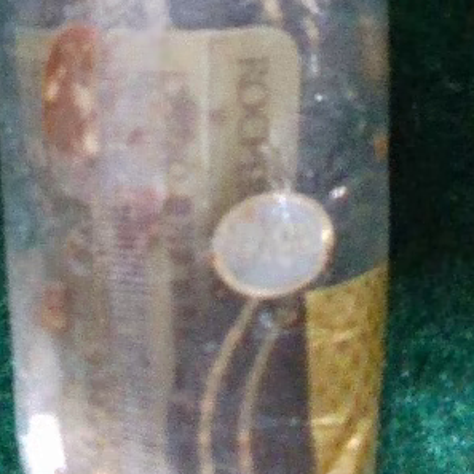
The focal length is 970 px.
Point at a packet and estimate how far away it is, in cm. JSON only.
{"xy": [187, 13], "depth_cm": 9.9}
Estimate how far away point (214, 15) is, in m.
0.098
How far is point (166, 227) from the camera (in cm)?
10.1
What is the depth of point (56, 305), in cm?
11.2
